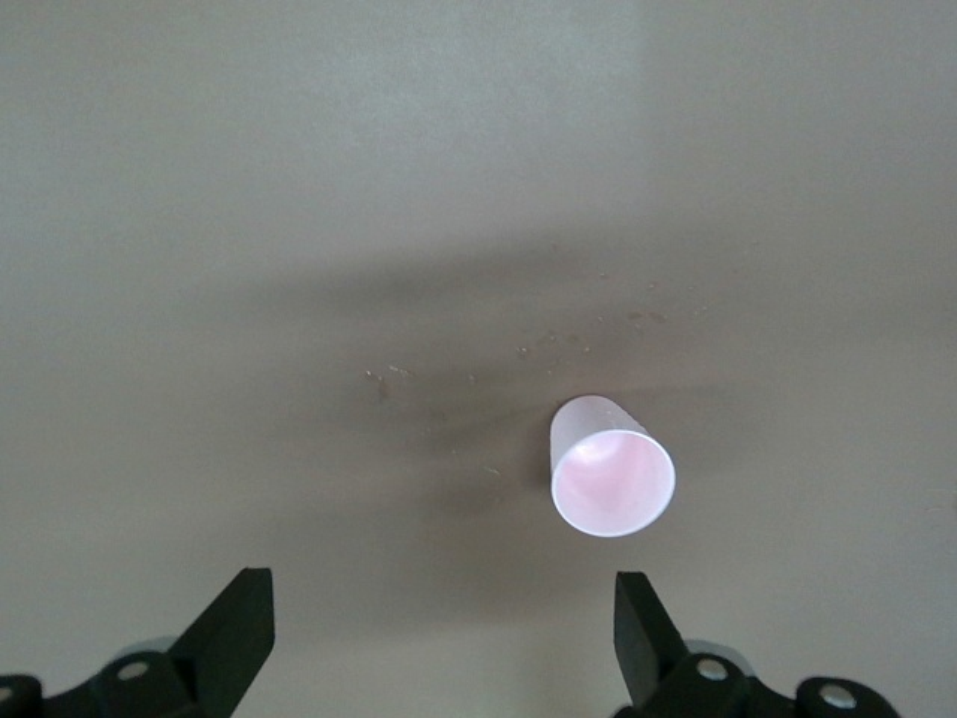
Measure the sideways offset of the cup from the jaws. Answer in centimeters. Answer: 11 right
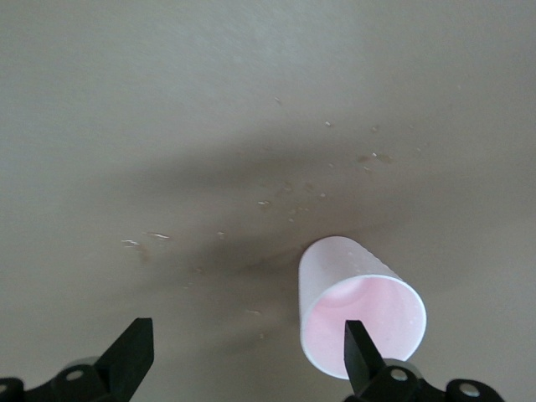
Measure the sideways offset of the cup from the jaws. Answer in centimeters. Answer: 9 right
